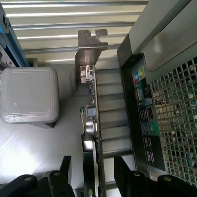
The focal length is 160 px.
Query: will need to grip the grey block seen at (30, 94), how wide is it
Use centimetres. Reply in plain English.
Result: From the image, the width of the grey block seen at (30, 94) is estimated at 2.8 cm.
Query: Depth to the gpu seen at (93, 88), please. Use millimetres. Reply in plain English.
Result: From the viewpoint of this photo, the gpu seen at (93, 88) is 144 mm away.
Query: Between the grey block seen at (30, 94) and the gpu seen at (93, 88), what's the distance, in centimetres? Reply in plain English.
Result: The vector from the grey block seen at (30, 94) to the gpu seen at (93, 88) has a length of 7.5 cm.
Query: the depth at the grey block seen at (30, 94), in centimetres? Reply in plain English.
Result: The estimated depth of the grey block seen at (30, 94) from the camera is 7.9 cm.
